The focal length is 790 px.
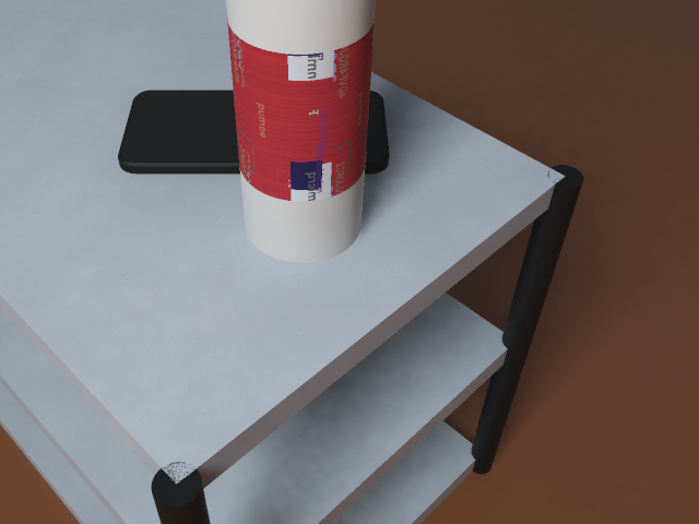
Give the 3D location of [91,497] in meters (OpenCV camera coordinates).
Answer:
(-0.199, 0.181, 0.602)

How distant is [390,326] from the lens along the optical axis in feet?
1.22

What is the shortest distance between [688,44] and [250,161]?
3.161ft

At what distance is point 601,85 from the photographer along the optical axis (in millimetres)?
1050

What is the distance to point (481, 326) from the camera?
549 millimetres

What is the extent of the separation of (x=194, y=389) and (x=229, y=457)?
3.3cm

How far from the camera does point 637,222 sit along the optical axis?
0.87 meters

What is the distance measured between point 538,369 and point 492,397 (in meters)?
0.16

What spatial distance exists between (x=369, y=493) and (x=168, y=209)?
31.1 cm

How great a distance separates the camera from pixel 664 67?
1085mm

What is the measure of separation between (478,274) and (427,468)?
24.0 cm

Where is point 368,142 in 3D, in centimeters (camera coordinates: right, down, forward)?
(1.0, -6.6, 44.1)

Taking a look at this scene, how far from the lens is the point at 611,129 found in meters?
0.98

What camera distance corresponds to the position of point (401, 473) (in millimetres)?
628

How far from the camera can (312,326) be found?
14.11 inches

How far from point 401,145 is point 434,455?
0.29 metres

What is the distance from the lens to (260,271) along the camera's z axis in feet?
1.25

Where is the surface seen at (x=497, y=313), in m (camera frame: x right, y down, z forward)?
(0.142, 0.050, 0.771)
